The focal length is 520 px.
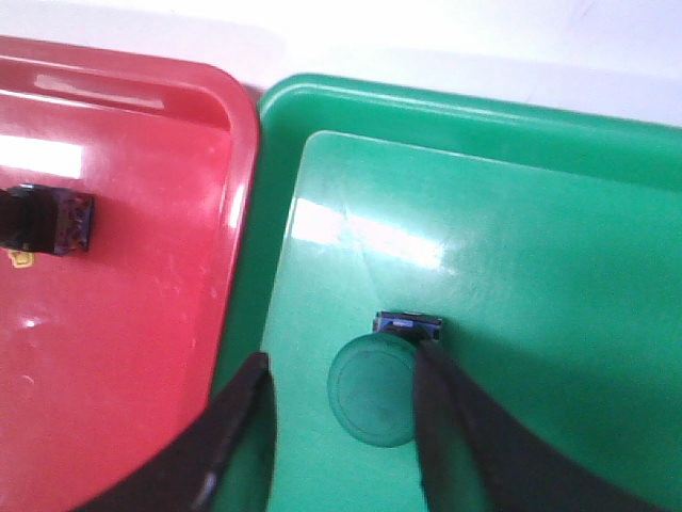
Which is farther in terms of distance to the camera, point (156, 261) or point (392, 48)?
point (156, 261)

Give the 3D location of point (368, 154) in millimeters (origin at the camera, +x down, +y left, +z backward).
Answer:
(-45, -15, -261)

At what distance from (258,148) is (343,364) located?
0.374 ft

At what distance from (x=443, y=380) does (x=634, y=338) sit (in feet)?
0.57

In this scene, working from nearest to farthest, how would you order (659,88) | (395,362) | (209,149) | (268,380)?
1. (268,380)
2. (395,362)
3. (659,88)
4. (209,149)

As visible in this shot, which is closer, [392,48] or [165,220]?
[392,48]

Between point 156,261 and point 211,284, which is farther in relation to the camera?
point 156,261

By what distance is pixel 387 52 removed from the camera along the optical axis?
10.20 inches

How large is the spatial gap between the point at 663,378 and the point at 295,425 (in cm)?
20.4

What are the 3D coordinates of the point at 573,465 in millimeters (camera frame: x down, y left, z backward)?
(29, -31, -69)

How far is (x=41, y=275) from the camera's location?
0.31m

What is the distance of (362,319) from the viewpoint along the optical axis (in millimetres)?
261

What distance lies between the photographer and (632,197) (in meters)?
0.23

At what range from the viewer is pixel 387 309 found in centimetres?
25.7

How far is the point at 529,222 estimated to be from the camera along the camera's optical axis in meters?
0.24

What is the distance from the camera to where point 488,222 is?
246 mm

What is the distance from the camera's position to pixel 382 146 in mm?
259

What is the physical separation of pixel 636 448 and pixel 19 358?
1.079ft

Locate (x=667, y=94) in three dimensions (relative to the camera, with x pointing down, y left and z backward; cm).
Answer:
(-6.4, -14.0, -22.5)

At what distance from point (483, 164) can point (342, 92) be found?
74 mm

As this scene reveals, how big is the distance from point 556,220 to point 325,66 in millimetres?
135

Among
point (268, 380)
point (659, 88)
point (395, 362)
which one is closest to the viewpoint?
point (268, 380)

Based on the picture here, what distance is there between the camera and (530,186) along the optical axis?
0.24 metres
